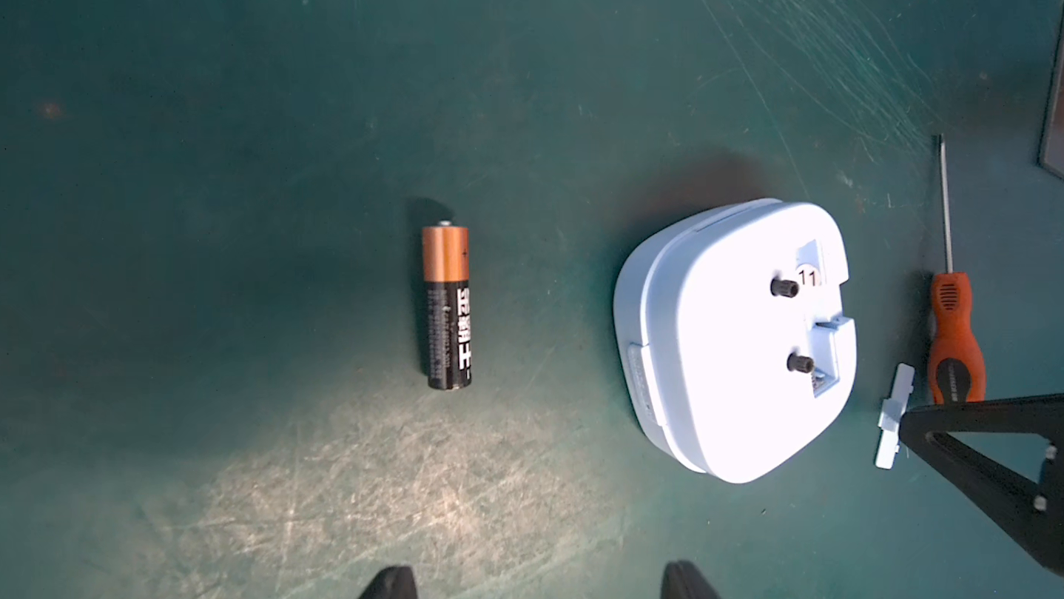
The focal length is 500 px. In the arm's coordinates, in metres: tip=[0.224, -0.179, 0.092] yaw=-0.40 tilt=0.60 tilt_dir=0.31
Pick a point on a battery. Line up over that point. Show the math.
Battery: pixel (445, 241)
Going straight down, the gripper lands at: (432, 425)
Gap right in the picture: about 0.003 m
Gap up in the picture: about 0.058 m
Picture right, in the arm's axes = (cos(yaw), sin(yaw)) = (cos(-0.40), sin(-0.40)) = (0.921, -0.389)
Picture up, in the arm's axes = (-sin(yaw), cos(yaw)) = (0.389, 0.921)
Move = gap right * picture right + gap up * picture up = 0.003 * (0.921, -0.389) + 0.058 * (0.389, 0.921) = (0.025, 0.052) m
New position = tip + move = (0.224, -0.179) + (0.025, 0.052) = (0.249, -0.127) m
Length of the move = sqrt(0.025^2 + 0.052^2) = 0.058 m
Lined up already (within 0.02 m)? 0.058 >= 0.02, so no
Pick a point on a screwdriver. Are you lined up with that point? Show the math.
Screwdriver: pixel (954, 364)
Going straight down, the gripper lands at: (432, 425)
Gap right in the picture: about 0.294 m
Gap up in the picture: about -0.009 m (measured parallel to the ground, though from here the point appears above the landing spot)
Picture right, in the arm's axes = (cos(yaw), sin(yaw)) = (cos(-0.40), sin(-0.40)) = (0.921, -0.389)
Picture up, in the arm's axes = (-sin(yaw), cos(yaw)) = (0.389, 0.921)
Move = gap right * picture right + gap up * picture up = 0.294 * (0.921, -0.389) + (-0.009) * (0.389, 0.921) = (0.267, -0.123) m
New position = tip + move = (0.224, -0.179) + (0.267, -0.123) = (0.491, -0.302) m
Length of the move = sqrt(0.267^2 + (-0.123)^2) = 0.294 m
Lined up (within 0.02 m)? 0.294 >= 0.02, so no
